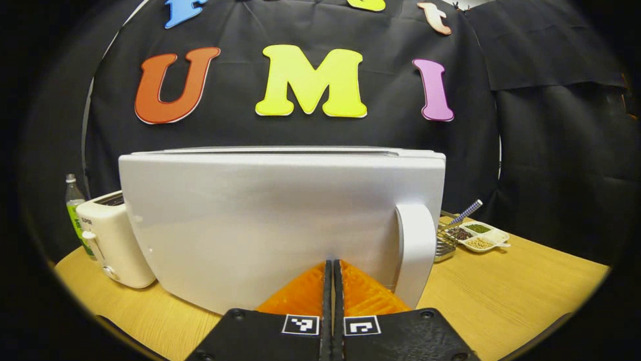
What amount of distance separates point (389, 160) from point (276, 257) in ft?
0.375

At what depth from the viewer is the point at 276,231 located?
0.460 feet

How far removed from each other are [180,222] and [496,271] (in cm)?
49.1

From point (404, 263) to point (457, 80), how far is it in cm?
92.7

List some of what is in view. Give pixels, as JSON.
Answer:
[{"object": "bottle", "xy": [72, 202]}, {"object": "toaster", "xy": [113, 238]}]

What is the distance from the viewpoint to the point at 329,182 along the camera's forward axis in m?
0.137

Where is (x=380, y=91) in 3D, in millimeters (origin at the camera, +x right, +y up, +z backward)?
(195, 333, -614)

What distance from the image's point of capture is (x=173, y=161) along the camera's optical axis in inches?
5.08

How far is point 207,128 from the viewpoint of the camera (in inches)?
20.81

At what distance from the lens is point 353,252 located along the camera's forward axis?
14.5cm

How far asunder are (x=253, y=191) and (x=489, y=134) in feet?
3.323

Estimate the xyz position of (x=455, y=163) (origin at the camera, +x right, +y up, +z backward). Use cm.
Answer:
(51.6, 7.0, -68.3)

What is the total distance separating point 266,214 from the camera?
13.8 cm

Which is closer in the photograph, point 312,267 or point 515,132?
point 312,267

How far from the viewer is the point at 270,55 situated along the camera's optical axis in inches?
21.35

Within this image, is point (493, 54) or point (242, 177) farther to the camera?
point (493, 54)

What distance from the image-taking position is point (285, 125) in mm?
578

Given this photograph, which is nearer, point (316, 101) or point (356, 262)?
point (356, 262)
